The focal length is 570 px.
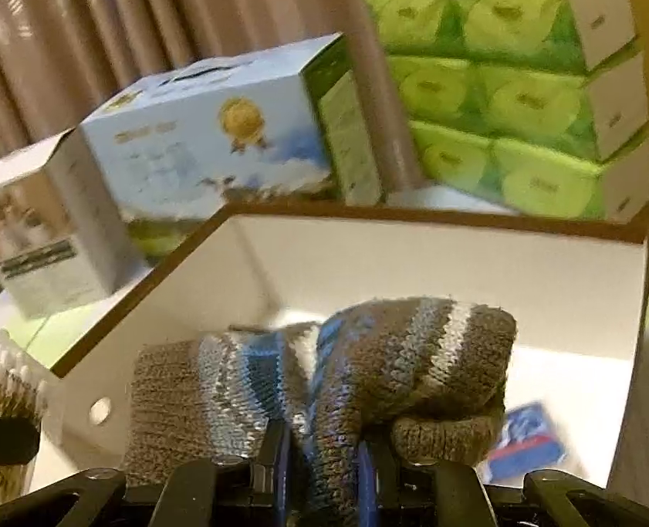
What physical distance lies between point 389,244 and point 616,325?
0.17 metres

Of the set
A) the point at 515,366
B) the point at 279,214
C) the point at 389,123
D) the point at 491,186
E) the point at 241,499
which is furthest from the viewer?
the point at 389,123

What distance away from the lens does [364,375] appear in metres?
0.11

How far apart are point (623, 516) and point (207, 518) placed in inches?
2.39

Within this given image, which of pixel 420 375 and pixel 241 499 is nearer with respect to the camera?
pixel 241 499

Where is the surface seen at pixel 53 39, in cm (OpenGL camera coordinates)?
(-74.2, 62.7, -138.7)

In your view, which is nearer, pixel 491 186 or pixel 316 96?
pixel 316 96

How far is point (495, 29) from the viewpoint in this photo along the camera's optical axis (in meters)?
0.45

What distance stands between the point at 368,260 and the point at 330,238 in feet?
0.11

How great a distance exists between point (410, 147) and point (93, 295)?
42.6cm

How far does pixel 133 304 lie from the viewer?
414 mm

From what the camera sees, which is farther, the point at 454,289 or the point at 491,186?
the point at 491,186

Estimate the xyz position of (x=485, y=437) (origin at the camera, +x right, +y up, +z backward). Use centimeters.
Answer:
(3.5, -3.8, -11.9)

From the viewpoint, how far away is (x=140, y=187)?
2.005 ft

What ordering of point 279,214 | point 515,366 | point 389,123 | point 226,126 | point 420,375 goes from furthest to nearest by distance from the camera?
point 389,123, point 226,126, point 279,214, point 515,366, point 420,375

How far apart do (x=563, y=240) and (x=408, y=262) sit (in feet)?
0.40

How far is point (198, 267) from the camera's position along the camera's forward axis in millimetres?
467

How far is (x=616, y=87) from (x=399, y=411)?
0.42 metres

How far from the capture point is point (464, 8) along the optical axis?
46.1cm

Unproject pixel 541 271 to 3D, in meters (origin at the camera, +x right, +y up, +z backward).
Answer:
(0.145, -0.005, -0.367)

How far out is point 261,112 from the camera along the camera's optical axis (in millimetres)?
507

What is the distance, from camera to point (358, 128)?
1.903 ft

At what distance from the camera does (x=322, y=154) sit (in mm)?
514
